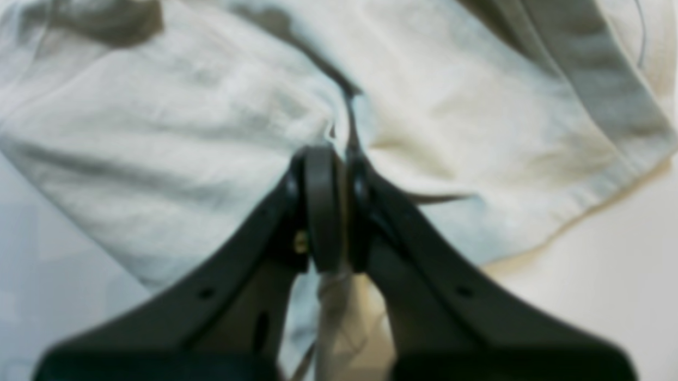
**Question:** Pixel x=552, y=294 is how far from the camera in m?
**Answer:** 0.119

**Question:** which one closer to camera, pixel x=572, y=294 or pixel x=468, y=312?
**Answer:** pixel x=468, y=312

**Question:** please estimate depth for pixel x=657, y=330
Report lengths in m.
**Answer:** 0.119

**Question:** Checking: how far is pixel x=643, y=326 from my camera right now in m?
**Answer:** 0.119

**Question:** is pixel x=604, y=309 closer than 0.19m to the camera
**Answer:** Yes.

